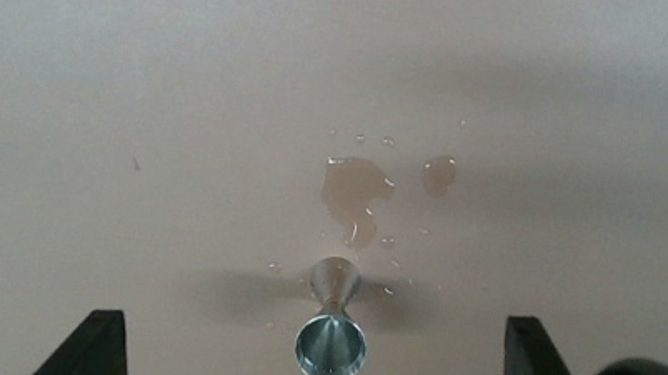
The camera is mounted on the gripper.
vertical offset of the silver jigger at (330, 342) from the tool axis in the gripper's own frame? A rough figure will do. Down by 5 inches.
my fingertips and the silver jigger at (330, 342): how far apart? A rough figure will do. 12 inches.
